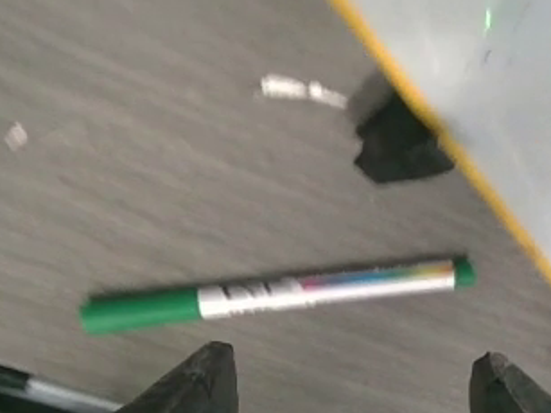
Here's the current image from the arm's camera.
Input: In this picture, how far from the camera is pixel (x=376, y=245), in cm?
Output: around 28 centimeters
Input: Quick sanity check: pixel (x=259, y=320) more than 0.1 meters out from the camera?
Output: yes
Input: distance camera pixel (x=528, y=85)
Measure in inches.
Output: around 7 inches
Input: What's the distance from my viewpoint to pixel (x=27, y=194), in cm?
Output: around 26 centimeters
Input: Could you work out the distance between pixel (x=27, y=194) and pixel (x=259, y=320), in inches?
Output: around 4 inches
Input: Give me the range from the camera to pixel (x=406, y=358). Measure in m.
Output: around 0.31 meters
